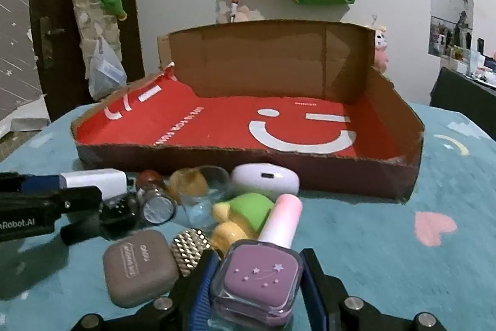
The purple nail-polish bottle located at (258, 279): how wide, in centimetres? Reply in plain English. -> From the image, the width of the purple nail-polish bottle located at (258, 279) is estimated at 3.3 centimetres.
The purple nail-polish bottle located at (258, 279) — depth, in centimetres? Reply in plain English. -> The depth of the purple nail-polish bottle located at (258, 279) is 9.7 centimetres.
